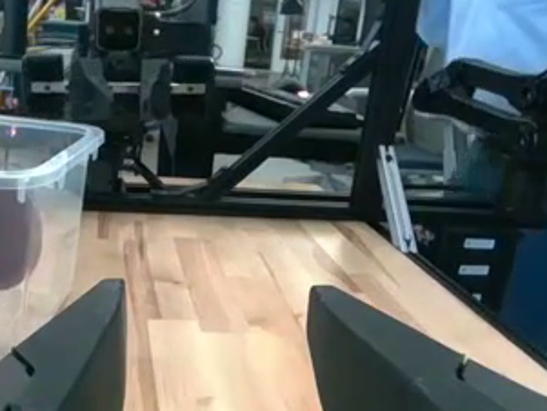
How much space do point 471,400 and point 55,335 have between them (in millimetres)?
51

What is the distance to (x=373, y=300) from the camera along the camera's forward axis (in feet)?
2.091

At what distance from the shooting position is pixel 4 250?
408mm

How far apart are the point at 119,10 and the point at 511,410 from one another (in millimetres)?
547

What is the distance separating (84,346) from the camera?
0.073 metres

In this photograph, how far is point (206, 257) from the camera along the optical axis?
67.6 centimetres

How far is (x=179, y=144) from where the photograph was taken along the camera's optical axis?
3.767 ft

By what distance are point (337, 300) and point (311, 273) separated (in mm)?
586

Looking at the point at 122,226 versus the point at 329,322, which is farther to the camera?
the point at 122,226

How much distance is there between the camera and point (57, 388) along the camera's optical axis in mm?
62

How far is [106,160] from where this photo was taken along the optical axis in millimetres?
762

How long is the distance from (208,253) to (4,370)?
62.6cm

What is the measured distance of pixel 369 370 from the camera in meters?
0.084

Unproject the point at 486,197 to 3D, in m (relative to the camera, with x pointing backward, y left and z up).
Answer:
(-1.079, -0.355, 0.014)

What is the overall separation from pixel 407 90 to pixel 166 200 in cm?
37.1

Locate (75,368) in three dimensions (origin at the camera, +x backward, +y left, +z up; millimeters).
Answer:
(-67, 23, -19)

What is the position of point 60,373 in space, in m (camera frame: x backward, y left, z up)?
(-0.065, 0.025, -0.020)

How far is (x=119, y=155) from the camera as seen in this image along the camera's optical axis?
2.439 ft
